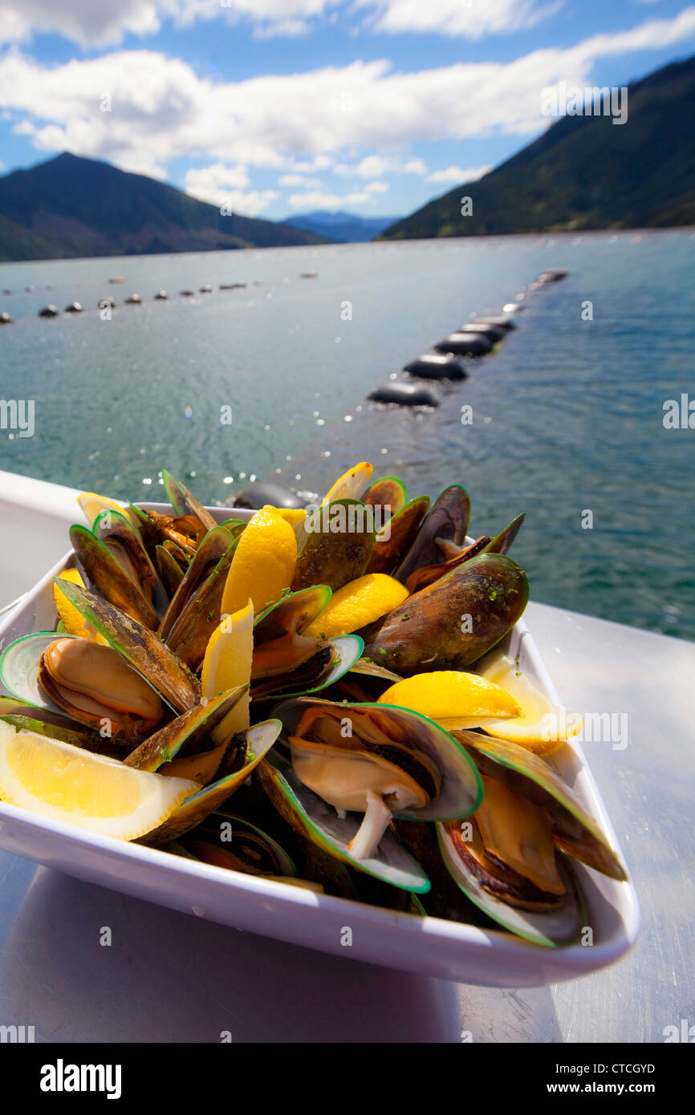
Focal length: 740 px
> Compute the depth of the cooked mussel at (371, 772) in camera coordinates. Reply in plain English.
Looks like 335 mm.
> Between the lemon slice at (452, 698) and the cooked mussel at (371, 772), how far is it? Reply in plain English.
approx 51 mm
> What depth would a depth sensor at the camera report for the lemon slice at (452, 698)? Reply in plain English.
Estimated at 348 mm.
> Depth of the mussel shell at (413, 739) from the viewer? Reply in plain English.
Roughly 328 mm from the viewpoint.
> What distance is the point at (88, 689) from the camera at? Reply in plain English.
Roughly 385 mm.
> The point at (553, 858): more than 200 mm from the lens or not? Write 1 for yes and 0 for no.
1
